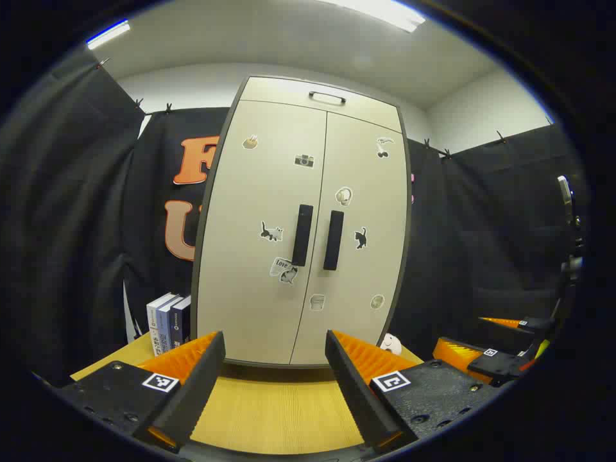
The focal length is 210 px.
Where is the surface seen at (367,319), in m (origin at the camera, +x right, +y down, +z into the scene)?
(0.171, 0.271, 0.499)

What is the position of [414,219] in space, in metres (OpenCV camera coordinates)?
(0.593, -0.074, 1.025)

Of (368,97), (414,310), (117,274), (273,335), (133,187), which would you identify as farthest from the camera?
(414,310)

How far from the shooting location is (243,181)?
1.483ft

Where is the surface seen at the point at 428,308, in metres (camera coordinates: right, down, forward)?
(0.785, 0.538, 1.049)

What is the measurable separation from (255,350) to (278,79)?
0.93 meters

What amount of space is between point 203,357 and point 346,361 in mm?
88

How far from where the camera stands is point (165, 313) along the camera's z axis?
0.42 m

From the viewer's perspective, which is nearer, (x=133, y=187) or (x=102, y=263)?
(x=102, y=263)

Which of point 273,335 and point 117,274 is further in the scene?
point 117,274

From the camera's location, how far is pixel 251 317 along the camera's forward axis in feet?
1.47

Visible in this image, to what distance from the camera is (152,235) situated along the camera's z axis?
85.0 cm

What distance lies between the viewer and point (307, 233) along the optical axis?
0.45 m

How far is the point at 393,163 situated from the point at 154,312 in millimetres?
837

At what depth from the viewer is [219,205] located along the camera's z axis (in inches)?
17.31

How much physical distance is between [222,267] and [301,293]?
7.89 inches

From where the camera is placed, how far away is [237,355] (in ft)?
1.44

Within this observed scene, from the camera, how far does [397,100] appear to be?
1.33m

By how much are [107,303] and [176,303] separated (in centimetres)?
66.2

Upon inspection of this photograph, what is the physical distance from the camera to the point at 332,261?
1.480 ft

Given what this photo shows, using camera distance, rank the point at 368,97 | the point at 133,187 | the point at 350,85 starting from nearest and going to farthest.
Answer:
the point at 368,97 → the point at 133,187 → the point at 350,85

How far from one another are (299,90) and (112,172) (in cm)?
92.7

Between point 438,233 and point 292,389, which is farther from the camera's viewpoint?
point 438,233
